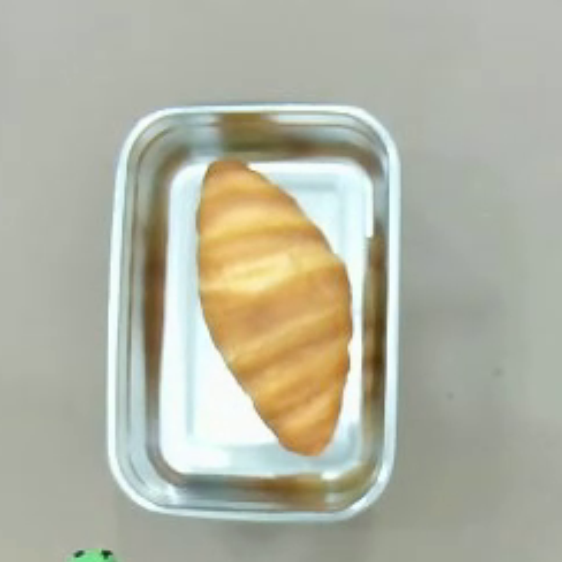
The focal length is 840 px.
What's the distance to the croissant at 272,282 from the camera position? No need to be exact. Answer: 14 in.
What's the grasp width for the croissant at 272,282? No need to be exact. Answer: 3 in.
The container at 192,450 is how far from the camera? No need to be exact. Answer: 16 in.
